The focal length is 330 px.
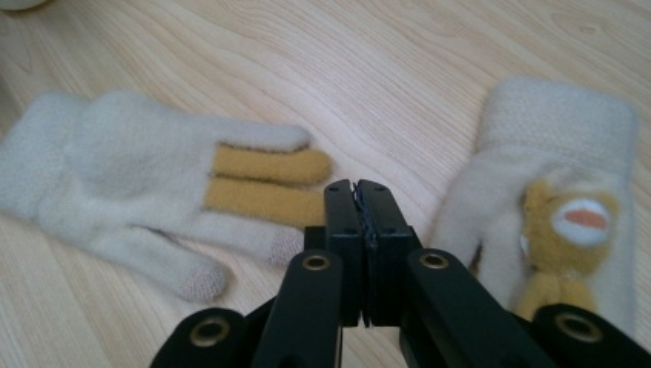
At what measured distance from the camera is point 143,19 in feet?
0.798

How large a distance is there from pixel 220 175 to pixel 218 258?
46 mm

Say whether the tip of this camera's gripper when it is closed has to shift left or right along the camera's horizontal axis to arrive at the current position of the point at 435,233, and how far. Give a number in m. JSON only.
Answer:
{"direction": "right", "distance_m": 0.047}

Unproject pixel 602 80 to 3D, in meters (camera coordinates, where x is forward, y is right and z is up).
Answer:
(0.201, 0.170, 0.064)

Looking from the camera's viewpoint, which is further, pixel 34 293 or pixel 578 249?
pixel 34 293

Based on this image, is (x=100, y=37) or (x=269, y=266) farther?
(x=100, y=37)

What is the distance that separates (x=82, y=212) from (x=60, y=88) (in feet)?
0.360

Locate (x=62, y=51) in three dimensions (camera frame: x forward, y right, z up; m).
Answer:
(0.237, -0.188, 0.096)

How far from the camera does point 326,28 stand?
0.753ft

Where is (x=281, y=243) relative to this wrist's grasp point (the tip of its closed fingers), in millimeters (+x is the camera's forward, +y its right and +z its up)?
(63, -31, -22)

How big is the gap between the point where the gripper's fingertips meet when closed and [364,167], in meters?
0.080

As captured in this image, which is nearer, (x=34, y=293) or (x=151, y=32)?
(x=34, y=293)

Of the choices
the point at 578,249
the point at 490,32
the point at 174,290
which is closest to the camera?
the point at 578,249

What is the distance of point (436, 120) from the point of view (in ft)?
0.649

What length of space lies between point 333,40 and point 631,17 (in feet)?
0.640

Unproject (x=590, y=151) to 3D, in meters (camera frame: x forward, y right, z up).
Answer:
(0.175, 0.141, 0.018)

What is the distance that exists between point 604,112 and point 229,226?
0.207 meters

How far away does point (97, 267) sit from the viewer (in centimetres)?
17.5

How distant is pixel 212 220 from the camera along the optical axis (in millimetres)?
181

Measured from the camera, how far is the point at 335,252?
7.9 centimetres

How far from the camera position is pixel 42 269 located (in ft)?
0.580

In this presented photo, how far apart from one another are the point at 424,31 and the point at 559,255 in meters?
0.160

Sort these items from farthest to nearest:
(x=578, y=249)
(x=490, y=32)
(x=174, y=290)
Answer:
(x=490, y=32) > (x=174, y=290) > (x=578, y=249)

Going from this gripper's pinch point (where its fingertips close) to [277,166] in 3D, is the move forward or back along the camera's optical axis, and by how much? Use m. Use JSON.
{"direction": "forward", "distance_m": 0.070}

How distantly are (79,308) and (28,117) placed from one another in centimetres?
12.0

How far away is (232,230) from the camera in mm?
179

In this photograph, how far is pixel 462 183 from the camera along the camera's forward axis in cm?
17.8
